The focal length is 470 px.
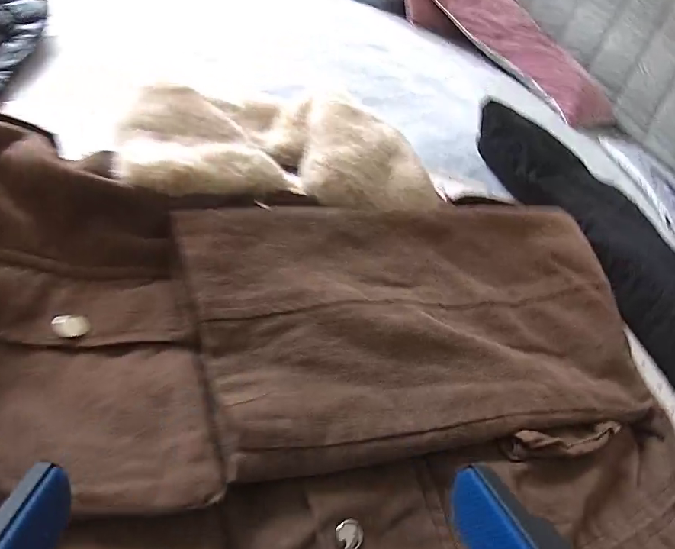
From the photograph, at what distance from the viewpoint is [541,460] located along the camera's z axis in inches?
9.82

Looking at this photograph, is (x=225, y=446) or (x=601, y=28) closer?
(x=225, y=446)

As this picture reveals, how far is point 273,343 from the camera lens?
23.4 centimetres

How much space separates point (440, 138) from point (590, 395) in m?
0.46

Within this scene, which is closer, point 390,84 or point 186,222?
point 186,222

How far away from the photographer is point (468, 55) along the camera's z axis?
130.9 cm

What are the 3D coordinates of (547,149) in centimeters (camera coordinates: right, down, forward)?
(32.0, -19.5, 64.7)

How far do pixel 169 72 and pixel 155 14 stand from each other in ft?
1.02

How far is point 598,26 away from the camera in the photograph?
4.589 feet

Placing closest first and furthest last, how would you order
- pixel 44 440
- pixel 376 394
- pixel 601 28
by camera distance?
1. pixel 44 440
2. pixel 376 394
3. pixel 601 28

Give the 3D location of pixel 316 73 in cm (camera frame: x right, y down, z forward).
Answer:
(-2.4, -31.5, 69.2)

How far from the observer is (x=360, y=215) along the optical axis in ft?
1.09

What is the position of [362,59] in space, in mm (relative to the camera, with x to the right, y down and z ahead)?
(61, -416, 845)

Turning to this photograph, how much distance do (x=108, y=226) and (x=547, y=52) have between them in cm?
145.1

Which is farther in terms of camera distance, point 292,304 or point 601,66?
point 601,66

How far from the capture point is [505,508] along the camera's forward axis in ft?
0.29

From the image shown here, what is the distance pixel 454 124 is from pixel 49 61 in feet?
2.01

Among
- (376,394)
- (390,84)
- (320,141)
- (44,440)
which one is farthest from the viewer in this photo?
(390,84)

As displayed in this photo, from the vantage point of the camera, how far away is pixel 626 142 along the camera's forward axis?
1.33 meters

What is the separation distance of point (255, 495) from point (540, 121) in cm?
113.3

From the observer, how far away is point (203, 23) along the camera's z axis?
29.41 inches

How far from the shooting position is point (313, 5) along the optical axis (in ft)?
3.68

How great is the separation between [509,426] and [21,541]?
0.24m
